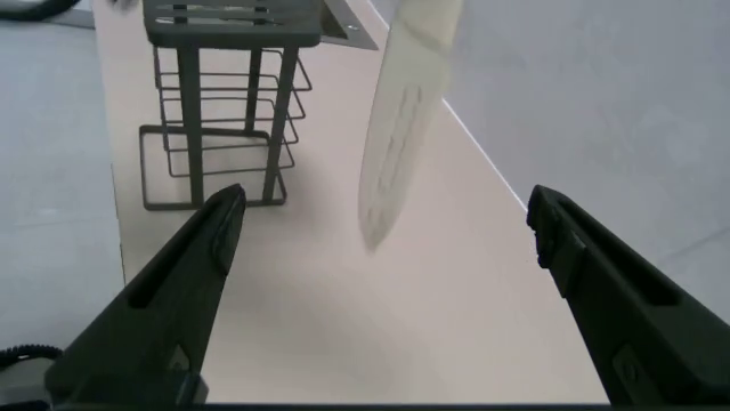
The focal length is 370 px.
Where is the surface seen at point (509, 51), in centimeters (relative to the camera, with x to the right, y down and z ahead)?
(22.4, -23.5, 57.0)

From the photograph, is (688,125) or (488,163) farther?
(488,163)

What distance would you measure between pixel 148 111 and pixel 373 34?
426mm

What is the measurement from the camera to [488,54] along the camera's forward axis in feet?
1.969

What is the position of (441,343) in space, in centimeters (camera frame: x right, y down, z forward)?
(7.8, 13.6, 36.8)

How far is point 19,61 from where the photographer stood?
126.9cm

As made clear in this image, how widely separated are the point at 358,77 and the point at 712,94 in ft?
1.405

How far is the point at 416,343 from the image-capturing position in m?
0.359

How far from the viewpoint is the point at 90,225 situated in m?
1.018

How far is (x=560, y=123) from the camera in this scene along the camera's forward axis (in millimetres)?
528

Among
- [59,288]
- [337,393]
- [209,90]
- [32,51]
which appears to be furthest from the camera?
[32,51]

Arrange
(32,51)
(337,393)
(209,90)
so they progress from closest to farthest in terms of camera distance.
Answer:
(337,393) → (209,90) → (32,51)

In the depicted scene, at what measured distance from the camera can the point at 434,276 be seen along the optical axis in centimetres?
41.1

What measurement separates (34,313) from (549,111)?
1.178m

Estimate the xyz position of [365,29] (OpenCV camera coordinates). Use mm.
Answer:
(4, -322, 680)

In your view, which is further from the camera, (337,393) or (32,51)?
(32,51)

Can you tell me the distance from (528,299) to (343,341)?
24.0cm

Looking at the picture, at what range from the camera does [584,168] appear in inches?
20.28

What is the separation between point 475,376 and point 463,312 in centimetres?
6.4

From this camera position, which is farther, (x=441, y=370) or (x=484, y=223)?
(x=484, y=223)

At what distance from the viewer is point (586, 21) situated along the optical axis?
0.468 m

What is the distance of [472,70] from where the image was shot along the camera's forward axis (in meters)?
0.630

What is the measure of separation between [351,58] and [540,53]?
0.283 meters
